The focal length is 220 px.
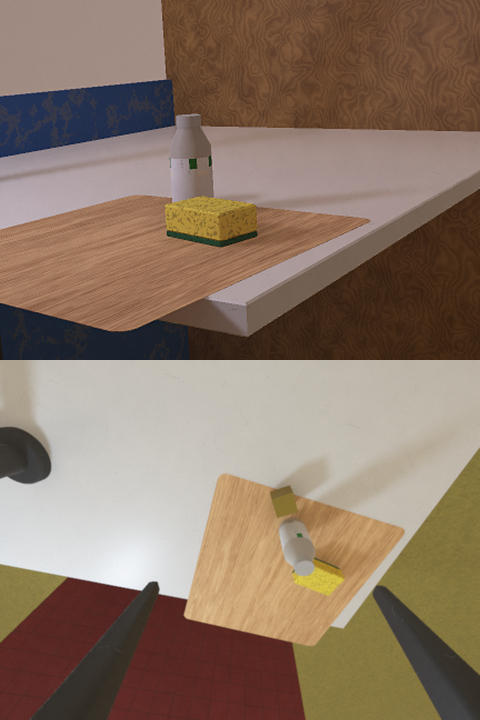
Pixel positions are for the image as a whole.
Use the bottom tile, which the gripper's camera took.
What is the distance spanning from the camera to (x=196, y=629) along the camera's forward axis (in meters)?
0.878

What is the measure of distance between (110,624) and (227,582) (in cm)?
57.0

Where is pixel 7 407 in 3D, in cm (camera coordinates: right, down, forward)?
(-36.3, -20.6, 35.0)

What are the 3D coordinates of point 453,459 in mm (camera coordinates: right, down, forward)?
(347, -131, 364)

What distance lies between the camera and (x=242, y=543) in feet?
1.529

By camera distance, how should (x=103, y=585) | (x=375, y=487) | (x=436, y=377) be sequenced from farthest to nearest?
(x=103, y=585)
(x=375, y=487)
(x=436, y=377)

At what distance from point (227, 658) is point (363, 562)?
0.590 m

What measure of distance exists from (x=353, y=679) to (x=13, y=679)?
261.3 centimetres

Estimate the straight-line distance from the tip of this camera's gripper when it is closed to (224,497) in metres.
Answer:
0.321

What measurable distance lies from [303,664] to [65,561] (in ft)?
7.342

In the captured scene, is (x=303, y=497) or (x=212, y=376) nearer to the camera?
(x=212, y=376)

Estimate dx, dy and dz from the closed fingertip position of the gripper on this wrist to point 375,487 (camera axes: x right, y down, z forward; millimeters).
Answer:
(226, -117, 280)

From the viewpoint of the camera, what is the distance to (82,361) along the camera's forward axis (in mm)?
316

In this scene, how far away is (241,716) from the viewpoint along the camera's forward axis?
2.206 ft

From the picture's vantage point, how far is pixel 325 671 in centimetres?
220.4

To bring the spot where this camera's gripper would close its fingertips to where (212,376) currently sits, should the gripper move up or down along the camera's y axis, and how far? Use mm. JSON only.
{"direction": "up", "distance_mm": 256}

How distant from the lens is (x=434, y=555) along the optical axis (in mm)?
1443

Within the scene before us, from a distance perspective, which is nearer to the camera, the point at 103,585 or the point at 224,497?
the point at 224,497

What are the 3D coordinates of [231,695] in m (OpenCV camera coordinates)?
(-0.027, 0.495, 0.713)

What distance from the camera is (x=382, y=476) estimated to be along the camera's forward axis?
0.382 metres

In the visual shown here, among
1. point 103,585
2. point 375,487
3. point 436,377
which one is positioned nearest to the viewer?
point 436,377

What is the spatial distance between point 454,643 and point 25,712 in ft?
9.015

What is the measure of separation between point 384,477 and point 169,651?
808mm

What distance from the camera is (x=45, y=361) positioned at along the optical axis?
31.7cm

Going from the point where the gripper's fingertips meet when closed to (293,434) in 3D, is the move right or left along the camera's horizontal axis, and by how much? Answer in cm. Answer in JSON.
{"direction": "right", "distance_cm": 7.2}

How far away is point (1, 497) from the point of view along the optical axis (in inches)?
16.97
